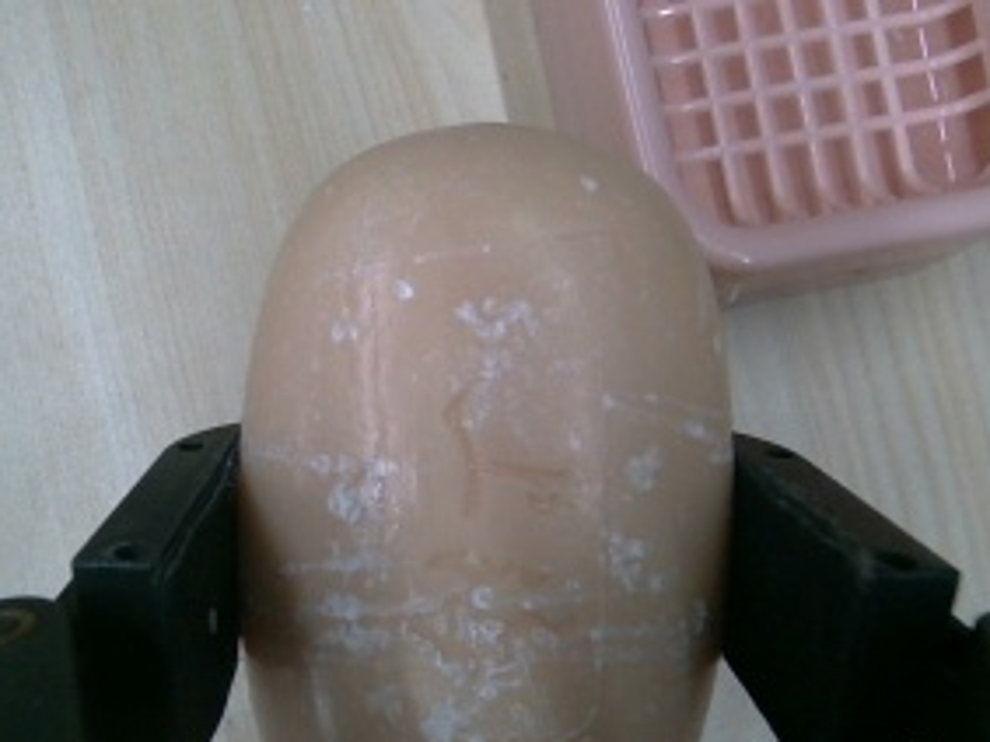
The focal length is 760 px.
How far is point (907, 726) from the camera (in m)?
0.068
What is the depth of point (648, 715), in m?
0.073
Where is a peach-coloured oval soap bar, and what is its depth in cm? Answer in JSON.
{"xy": [484, 488], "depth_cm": 6.9}
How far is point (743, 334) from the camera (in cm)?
16.4
